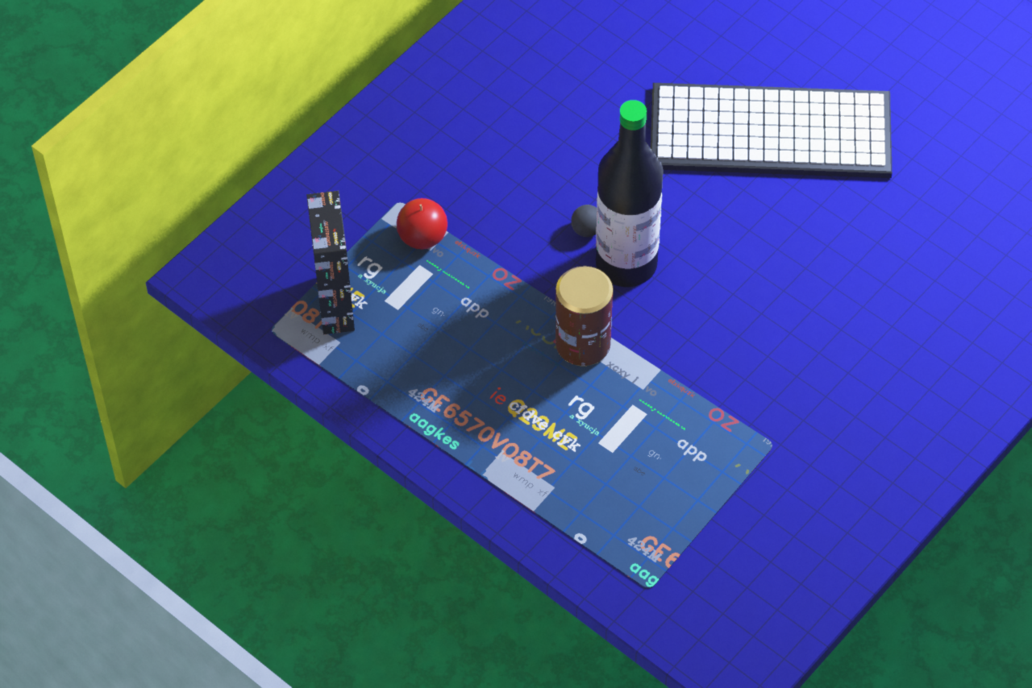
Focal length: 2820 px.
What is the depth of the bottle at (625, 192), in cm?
330.5
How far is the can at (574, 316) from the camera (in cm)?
327.3
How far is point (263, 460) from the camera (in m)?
4.049
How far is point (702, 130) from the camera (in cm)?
354.2
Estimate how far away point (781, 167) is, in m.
3.510
